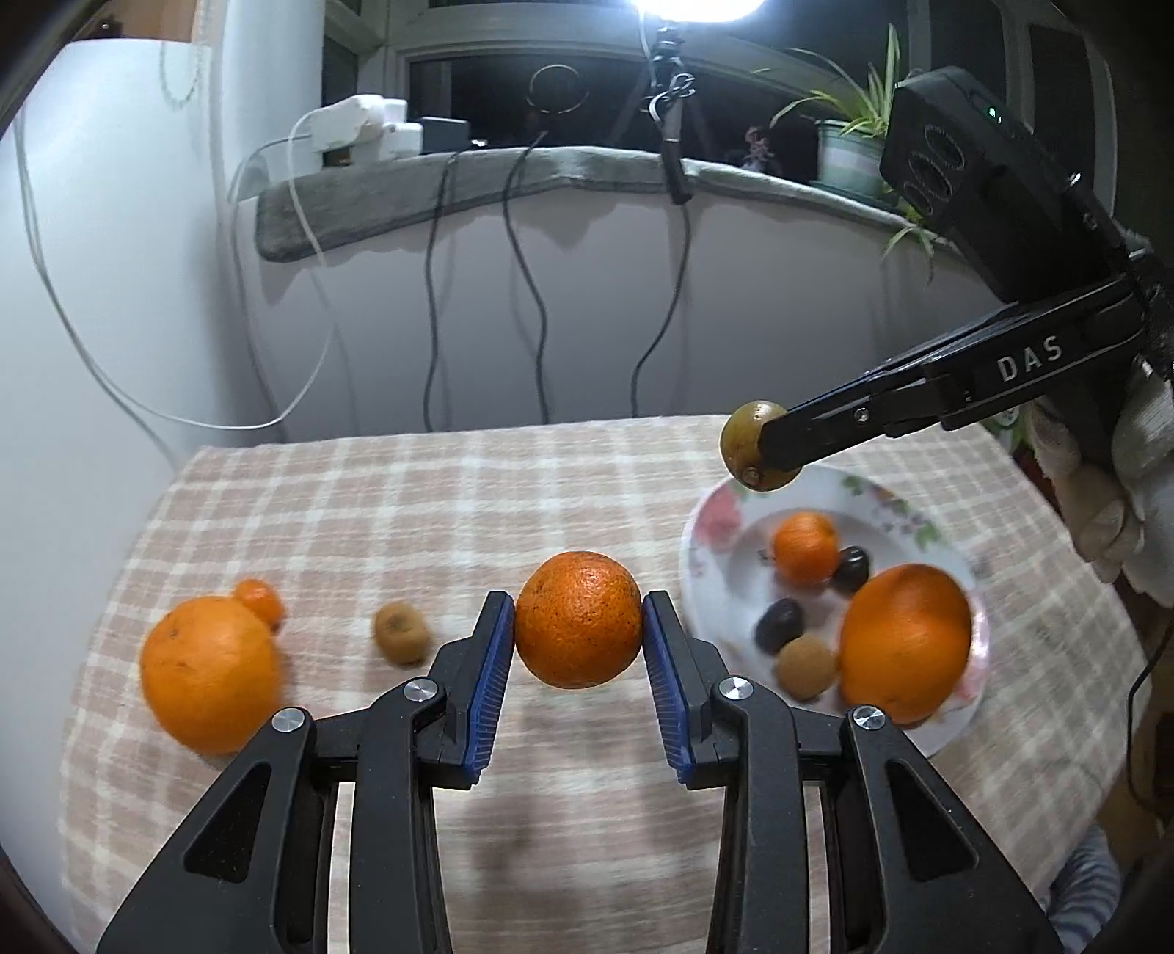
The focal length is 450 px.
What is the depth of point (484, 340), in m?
0.457
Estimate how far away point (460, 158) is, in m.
0.321
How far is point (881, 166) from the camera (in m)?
0.130
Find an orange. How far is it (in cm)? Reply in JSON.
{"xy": [580, 621], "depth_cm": 10.8}
